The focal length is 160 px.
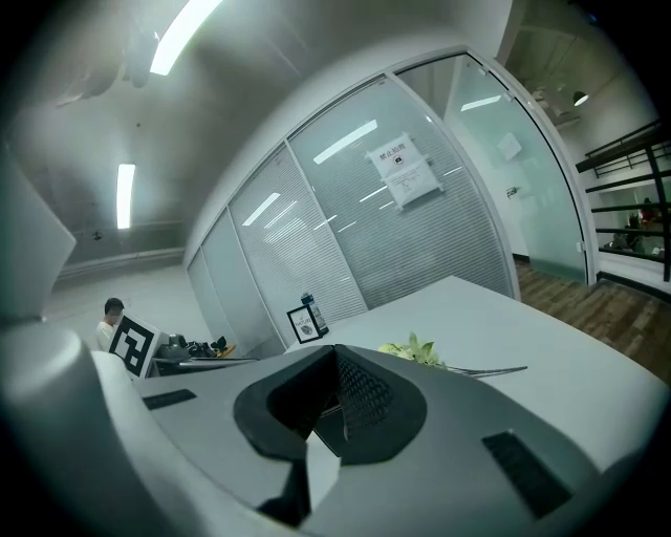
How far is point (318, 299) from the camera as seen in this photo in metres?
1.379

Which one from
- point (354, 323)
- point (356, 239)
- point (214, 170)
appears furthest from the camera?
point (214, 170)

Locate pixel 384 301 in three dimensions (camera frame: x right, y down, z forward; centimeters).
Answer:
(36.8, 26.5, 115.5)

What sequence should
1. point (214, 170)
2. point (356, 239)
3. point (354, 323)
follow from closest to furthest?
point (354, 323)
point (356, 239)
point (214, 170)

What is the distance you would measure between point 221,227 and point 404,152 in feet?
7.403

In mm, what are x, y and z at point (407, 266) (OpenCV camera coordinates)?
(502, 2, 1052)

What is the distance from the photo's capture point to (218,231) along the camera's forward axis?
190.6 centimetres

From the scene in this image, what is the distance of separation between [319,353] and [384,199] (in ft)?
3.736

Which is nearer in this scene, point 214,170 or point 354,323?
point 354,323

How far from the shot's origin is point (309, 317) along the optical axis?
839 millimetres

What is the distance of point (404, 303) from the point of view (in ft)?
2.466

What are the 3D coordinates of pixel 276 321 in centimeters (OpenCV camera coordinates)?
(-66.9, 61.8, 166.9)

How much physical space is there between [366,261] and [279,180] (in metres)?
1.124

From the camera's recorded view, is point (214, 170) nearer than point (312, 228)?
No

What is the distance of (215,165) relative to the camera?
1729 mm

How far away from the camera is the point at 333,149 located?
111.0cm

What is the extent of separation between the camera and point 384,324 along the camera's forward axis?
0.643 metres

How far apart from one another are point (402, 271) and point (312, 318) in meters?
0.686

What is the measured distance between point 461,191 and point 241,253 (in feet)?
7.140

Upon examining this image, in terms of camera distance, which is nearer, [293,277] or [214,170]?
[293,277]

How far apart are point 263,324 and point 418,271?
1.771 meters

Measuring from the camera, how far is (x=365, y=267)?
117.3 cm

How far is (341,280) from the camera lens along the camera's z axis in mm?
1260
